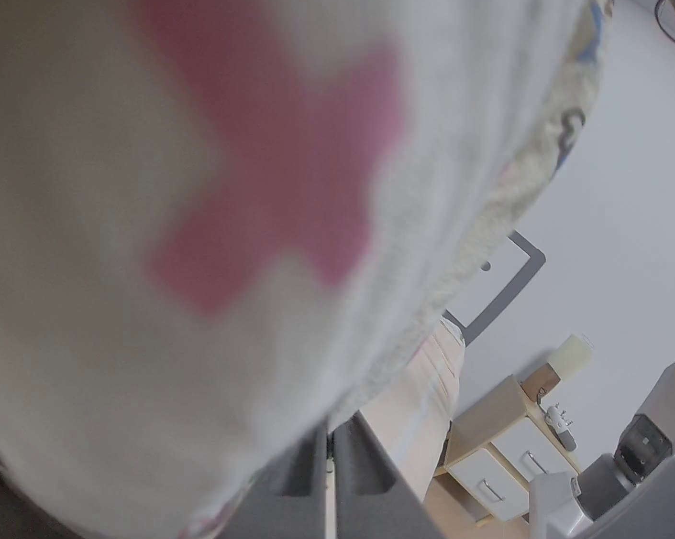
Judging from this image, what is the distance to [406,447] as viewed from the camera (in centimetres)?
25.8

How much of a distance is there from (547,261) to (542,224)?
143 millimetres

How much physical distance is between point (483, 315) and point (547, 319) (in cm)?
26.6

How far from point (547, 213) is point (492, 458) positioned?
0.915 metres

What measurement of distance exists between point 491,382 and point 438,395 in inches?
28.26

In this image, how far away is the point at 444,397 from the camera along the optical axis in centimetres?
42.9

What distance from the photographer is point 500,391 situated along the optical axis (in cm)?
84.5

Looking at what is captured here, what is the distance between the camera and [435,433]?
0.322 m

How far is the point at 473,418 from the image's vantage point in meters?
0.847

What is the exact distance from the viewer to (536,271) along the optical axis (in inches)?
31.78

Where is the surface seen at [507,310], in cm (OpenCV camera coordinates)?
(67.9, 16.2, 87.2)

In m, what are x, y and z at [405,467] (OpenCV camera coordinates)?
(0.079, 0.222, 0.230)

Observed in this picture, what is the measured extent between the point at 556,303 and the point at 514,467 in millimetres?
629

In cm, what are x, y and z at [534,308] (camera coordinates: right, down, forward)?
(77.6, 15.3, 82.1)

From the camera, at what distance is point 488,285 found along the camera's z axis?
900 mm

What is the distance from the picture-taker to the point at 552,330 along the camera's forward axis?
786 mm

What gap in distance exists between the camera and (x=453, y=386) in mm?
488
